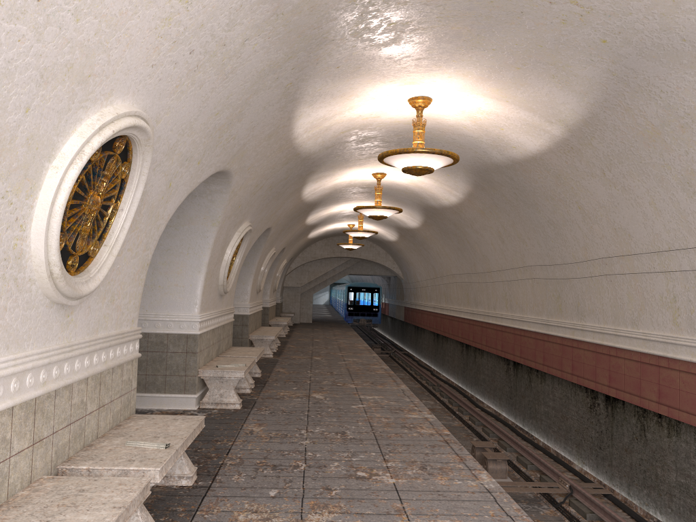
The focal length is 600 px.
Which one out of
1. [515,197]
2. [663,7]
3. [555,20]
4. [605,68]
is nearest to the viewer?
[663,7]

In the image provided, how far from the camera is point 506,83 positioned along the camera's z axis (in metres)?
6.57

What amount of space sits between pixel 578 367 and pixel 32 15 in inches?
348

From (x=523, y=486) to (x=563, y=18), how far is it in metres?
6.53

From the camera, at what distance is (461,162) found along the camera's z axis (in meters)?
10.0

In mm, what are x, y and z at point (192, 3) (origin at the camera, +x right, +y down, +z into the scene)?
(-852, -1409, 3293)

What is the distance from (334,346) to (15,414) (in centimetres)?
1415

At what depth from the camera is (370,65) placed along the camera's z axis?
20.0 ft

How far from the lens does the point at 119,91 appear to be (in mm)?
3290

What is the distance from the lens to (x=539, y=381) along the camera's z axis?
438 inches

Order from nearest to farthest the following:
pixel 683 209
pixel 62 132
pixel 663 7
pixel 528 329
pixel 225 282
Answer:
pixel 62 132
pixel 663 7
pixel 683 209
pixel 225 282
pixel 528 329

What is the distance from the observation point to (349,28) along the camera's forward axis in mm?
5031

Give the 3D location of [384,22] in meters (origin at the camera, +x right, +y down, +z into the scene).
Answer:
(0.31, -2.03, 5.12)

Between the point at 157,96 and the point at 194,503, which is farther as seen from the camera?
the point at 194,503

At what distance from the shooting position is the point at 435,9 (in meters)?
5.06

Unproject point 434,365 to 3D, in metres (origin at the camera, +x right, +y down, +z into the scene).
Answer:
(2.98, 3.59, 20.72)

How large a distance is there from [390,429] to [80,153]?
5.05 metres

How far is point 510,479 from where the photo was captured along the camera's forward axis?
9.01 metres

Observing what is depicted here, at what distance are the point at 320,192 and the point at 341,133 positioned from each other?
182 inches

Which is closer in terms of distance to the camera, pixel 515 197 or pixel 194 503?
pixel 194 503

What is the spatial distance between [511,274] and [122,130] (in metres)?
9.95

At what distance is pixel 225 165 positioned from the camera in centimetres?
625
